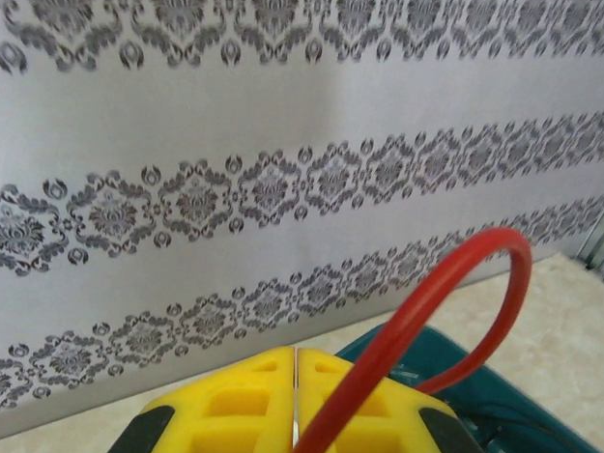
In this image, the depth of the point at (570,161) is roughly 49 centimetres.
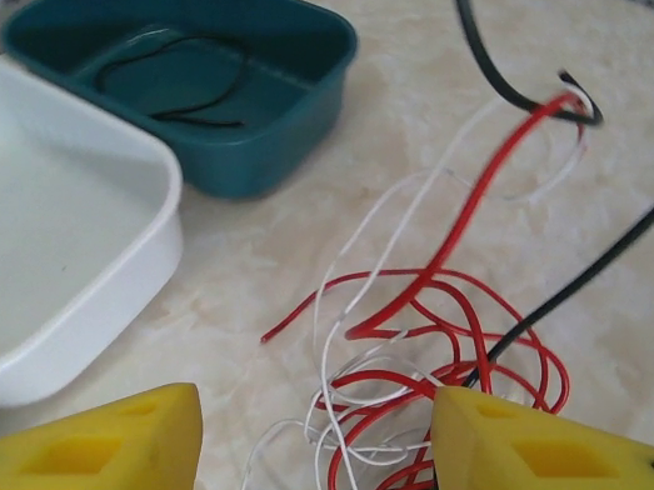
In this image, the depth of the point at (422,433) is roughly 25 centimetres.
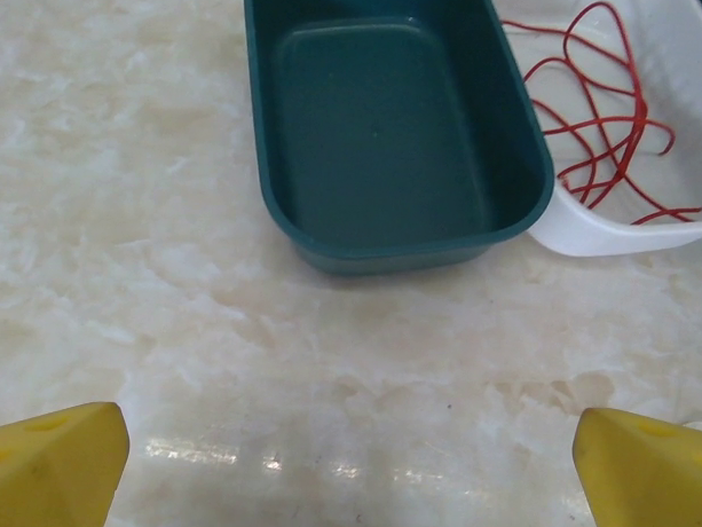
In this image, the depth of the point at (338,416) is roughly 26 centimetres.
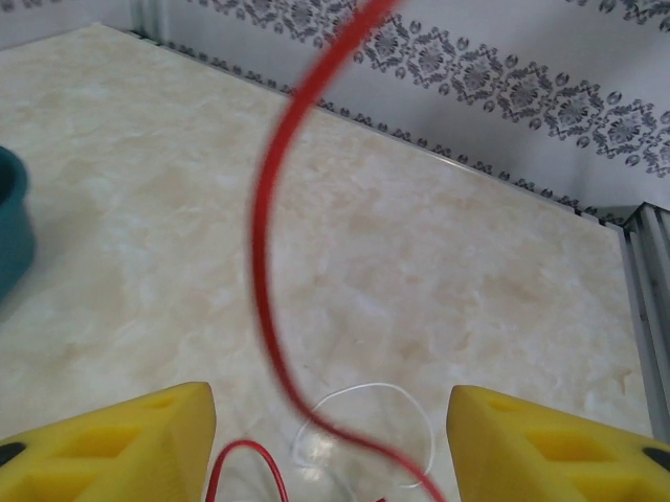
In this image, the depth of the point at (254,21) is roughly 56 centimetres.
